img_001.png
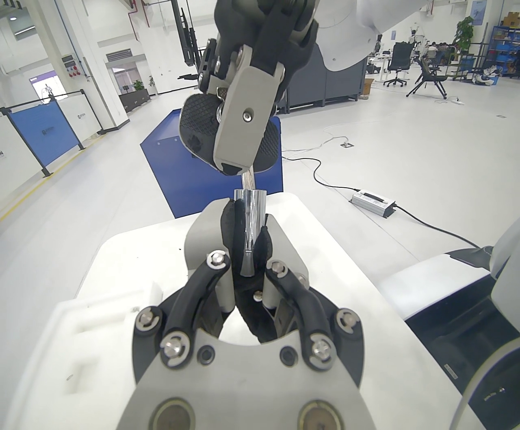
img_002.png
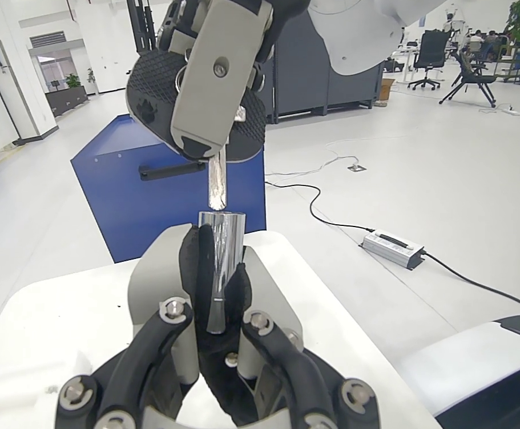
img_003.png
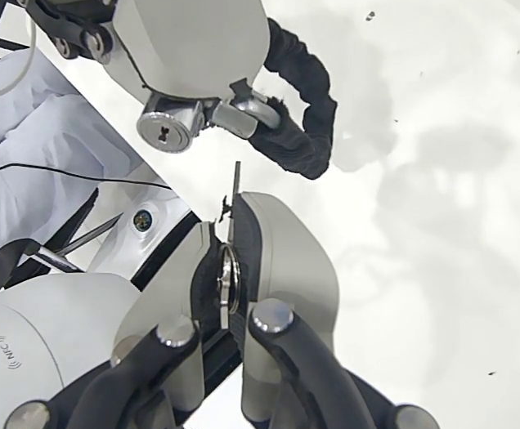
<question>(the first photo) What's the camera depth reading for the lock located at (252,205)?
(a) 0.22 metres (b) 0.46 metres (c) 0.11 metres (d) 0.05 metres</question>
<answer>c</answer>
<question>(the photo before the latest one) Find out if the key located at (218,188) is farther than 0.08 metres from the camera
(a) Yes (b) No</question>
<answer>a</answer>
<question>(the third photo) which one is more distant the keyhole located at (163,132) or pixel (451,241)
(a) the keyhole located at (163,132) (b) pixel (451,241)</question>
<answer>b</answer>
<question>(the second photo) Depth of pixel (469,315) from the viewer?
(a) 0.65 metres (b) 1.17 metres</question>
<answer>b</answer>
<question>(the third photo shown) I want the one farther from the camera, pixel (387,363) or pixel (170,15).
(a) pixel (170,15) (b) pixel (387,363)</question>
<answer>b</answer>
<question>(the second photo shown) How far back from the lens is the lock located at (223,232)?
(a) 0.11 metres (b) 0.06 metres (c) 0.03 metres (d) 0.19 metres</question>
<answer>a</answer>
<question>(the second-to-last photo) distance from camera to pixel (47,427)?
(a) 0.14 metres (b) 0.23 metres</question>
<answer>b</answer>
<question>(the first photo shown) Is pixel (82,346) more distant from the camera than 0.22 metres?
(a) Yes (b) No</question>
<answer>a</answer>
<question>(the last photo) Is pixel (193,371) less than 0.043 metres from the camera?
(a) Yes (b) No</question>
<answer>b</answer>
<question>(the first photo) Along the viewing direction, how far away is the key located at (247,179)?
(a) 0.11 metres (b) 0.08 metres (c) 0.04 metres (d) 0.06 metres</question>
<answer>a</answer>
